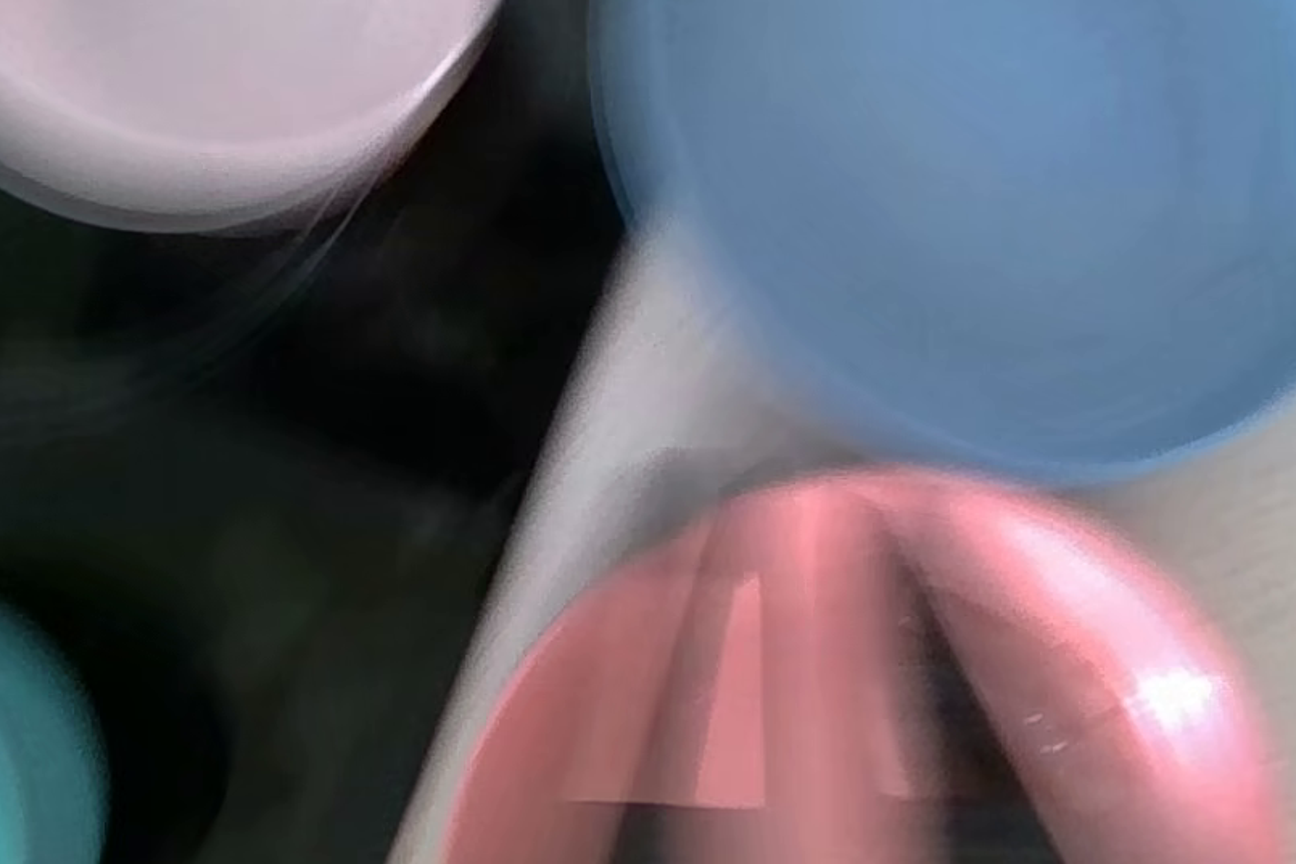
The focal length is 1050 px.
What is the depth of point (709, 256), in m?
0.259
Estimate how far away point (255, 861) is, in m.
0.249
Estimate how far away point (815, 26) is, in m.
0.271
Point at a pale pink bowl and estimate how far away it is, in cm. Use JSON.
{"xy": [1103, 673], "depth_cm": 27.6}
